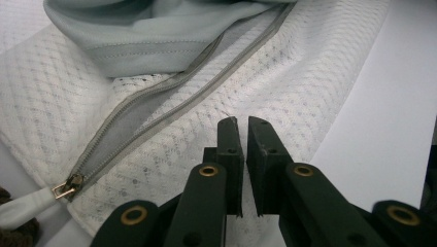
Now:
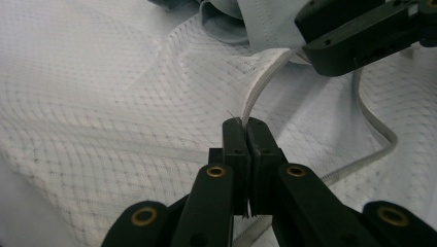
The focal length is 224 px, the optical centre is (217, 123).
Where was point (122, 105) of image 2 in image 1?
hidden
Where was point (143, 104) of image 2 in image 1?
hidden
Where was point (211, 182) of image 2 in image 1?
on the gripper
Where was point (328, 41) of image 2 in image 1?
moved
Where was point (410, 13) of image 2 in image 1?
moved
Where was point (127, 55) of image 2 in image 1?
out of view
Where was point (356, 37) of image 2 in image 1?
moved
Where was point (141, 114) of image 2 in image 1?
hidden
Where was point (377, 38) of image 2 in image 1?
moved
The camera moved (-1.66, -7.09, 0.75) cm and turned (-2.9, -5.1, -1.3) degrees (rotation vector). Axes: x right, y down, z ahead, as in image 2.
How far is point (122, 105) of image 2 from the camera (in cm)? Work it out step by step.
Same point in image 1: hidden, so can't triangulate
Depth by eye ~ 15.6 cm
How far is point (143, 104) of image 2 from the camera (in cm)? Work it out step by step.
Same point in image 1: hidden, so can't triangulate
Depth by eye ~ 15.6 cm
